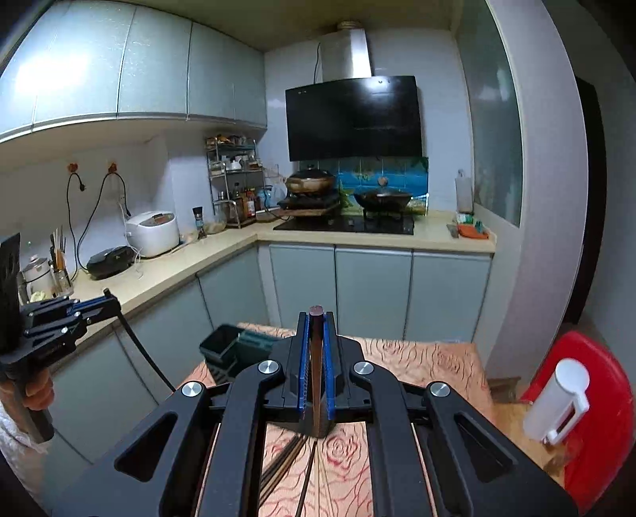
What's the camera depth reading for the glossy black range hood seen at (354, 117)? Measure in cm. Return JSON. -> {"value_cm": 128.4}
Camera distance of the smooth counter seen at (167, 274)? Measure in cm. Return JSON. -> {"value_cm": 80.7}
How far is the smooth counter seen at (167, 274) away from the point at (247, 57)? Measure in cm. Return JSON. -> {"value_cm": 155.0}
farther from camera: the point at (202, 250) than the point at (420, 220)? Return JSON. -> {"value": false}
Distance from camera to the point at (247, 57): does it exceed 80 cm? Return JSON. -> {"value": true}
